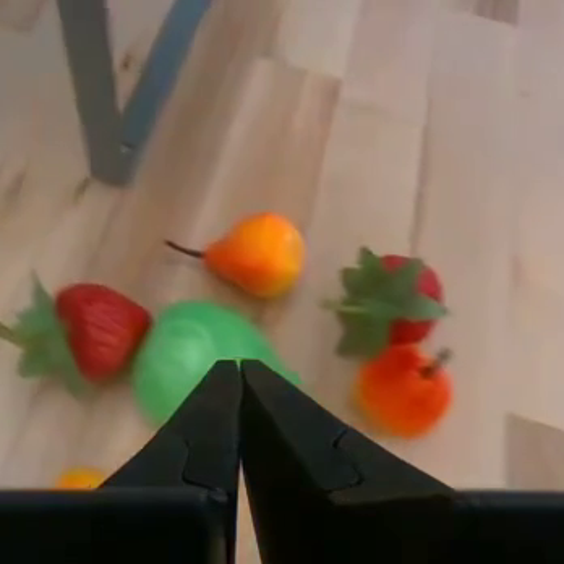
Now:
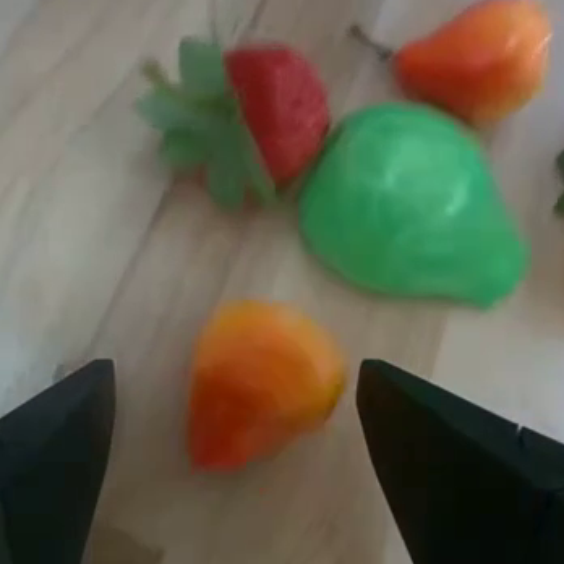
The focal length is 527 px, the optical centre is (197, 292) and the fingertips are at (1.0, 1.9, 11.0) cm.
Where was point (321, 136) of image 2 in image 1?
[142, 332]
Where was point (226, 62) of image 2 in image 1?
[55, 304]
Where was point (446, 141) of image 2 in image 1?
[228, 322]
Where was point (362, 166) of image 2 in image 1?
[160, 357]
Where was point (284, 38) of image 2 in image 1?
[123, 253]
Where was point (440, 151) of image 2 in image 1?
[222, 330]
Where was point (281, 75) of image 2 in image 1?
[91, 309]
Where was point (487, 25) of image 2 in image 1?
[248, 236]
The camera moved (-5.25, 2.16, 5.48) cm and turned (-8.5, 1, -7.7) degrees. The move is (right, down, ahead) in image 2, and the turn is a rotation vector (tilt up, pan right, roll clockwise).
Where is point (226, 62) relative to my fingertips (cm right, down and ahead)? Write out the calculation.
Same point in image 1: (55, 304)
Lens distortion: small
Without the rotation = (55, 304) rotated by (8.5, -1, 7.7) degrees = (49, 205)
Disparity in x = 49 - 226 = -177 px
Pixels from centre = 49 - 197 = -148 px
Depth = (focal length × move right - pixels from centre × move ahead) / disparity = (527 × (-5.25) - (-148) × 5.48) / (-177) = (-2766.75 - (-811.04)) / (-177) = -1955.71 / (-177) = 11.0 cm
Right of the camera = (x - centre x) × depth / focal length = (226 - 197) × 11.0 / 527 = 0.6 cm
Down from the camera = (y - centre y) × depth / focal length = (62 - 292) × 11.0 / 527 = -4.8 cm
Offset = (right, down, depth) - fingertips = (0.6, -4.8, 11.0) - (1.0, 1.9, 11.0) = (-0.4, -6.7, 0.0) cm
If I closed now, would that point be between the fingertips? no
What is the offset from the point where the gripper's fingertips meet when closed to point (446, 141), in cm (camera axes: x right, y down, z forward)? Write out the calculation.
Same point in image 1: (228, 322)
Lens distortion: small
Without the rotation = (228, 322) rotated by (8.5, -1, 7.7) degrees = (220, 247)
Disparity in x = 220 - 446 = -226 px
Pixels from centre = 220 - 197 = 23 px
Depth = (focal length × move right - pixels from centre × move ahead) / disparity = (527 × (-5.25) - 23 × 5.48) / (-226) = (-2766.75 - 126.04) / (-226) = -2892.79 / (-226) = 12.8 cm
Right of the camera = (x - centre x) × depth / focal length = (446 - 197) × 12.8 / 527 = 6.0 cm
Down from the camera = (y - centre y) × depth / focal length = (141 - 292) × 12.8 / 527 = -3.7 cm
Offset = (right, down, depth) - fingertips = (6.0, -3.7, 12.8) - (1.0, 1.9, 11.0) = (5.0, -5.6, 1.8) cm
If I closed now, would that point be between the fingertips? no
